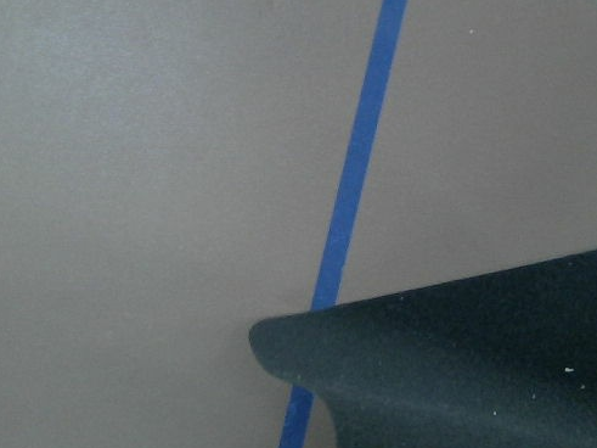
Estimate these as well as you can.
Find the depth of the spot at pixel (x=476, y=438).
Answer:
21.7 cm
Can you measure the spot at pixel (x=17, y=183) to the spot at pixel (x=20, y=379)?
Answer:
8.9 cm
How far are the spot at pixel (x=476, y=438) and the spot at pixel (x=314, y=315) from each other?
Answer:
7.9 cm
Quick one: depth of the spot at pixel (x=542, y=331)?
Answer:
22.1 cm
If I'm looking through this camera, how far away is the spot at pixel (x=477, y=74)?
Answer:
23.1 cm
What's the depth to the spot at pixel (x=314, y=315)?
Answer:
23.7 cm
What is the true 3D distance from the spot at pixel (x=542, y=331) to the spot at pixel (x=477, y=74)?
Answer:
10.7 cm
